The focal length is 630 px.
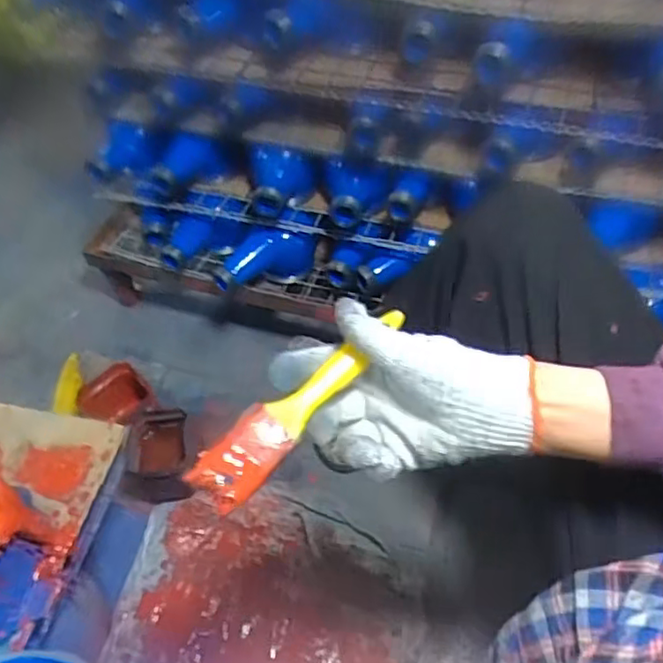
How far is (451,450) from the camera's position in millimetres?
404

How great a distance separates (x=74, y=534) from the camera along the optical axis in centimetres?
56.1

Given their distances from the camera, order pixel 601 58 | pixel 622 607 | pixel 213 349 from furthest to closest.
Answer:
1. pixel 213 349
2. pixel 601 58
3. pixel 622 607

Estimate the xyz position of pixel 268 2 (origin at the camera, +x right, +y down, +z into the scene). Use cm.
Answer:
(-6.0, -31.6, 60.8)

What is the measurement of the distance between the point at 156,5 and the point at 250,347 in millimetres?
484

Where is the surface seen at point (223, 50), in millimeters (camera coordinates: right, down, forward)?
(-119, -308, 696)

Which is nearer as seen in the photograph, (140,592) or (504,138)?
(504,138)

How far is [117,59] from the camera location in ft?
2.408

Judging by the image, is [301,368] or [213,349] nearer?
[301,368]

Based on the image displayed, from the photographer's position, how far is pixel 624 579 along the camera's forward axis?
1.336 feet

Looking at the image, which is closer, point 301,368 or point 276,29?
point 301,368

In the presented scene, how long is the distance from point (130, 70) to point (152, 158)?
166mm

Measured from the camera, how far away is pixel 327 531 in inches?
30.21

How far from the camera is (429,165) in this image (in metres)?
0.728

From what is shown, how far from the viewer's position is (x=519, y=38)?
1.800ft

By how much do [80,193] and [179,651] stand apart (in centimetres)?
77.9

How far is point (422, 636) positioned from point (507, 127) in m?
0.547

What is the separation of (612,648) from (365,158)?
1.773 ft

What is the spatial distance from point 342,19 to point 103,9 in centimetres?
27.8

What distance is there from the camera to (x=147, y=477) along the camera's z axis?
30.16 inches

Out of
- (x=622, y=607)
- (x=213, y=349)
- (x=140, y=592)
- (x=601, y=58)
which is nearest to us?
(x=622, y=607)

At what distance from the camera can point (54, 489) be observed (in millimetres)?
587

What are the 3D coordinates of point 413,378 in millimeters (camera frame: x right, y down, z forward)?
(51, 29, 394)
